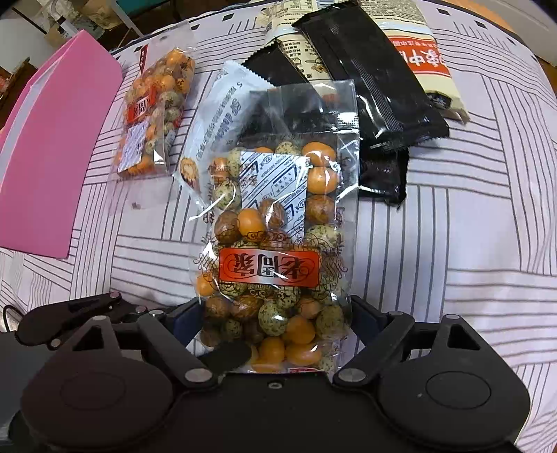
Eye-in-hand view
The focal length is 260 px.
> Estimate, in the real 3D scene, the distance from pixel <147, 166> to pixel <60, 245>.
15.4 centimeters
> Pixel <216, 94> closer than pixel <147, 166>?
Yes
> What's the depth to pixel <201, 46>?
23.7 centimeters
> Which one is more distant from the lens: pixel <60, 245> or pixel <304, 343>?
Pixel <60, 245>
